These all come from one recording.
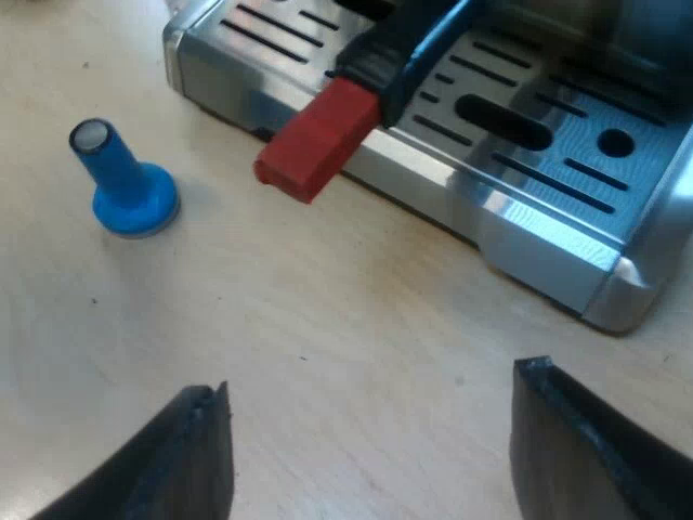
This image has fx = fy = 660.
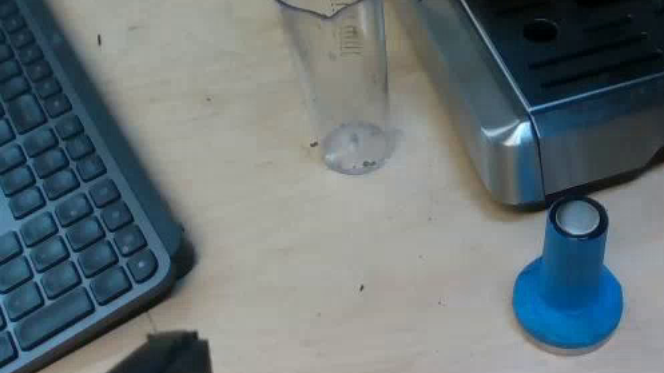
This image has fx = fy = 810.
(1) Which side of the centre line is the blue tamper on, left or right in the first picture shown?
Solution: left
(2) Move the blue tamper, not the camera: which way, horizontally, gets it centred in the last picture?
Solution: left
